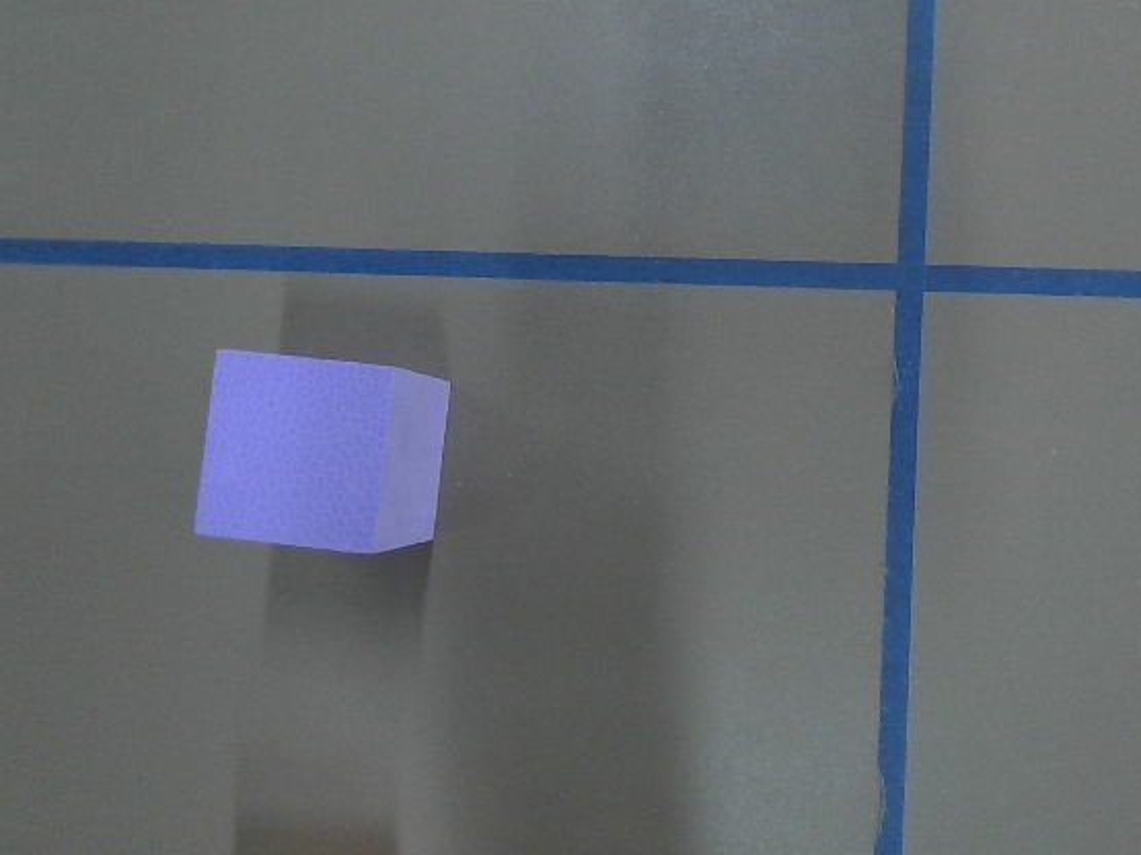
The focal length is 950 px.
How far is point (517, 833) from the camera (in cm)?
35.4
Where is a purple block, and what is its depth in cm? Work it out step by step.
Position in the image: (321, 447)
Endpoints: (206, 441), (441, 467)
Size in pixels = sqrt((441 - 206)^2 + (467 - 441)^2) = 236 px
Physical size: about 8.1 cm
Depth = focal length * physical size / size in pixels = 950 * 8.1 / 236 = 32.6 cm
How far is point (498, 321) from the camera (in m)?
0.362
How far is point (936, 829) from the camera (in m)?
0.344
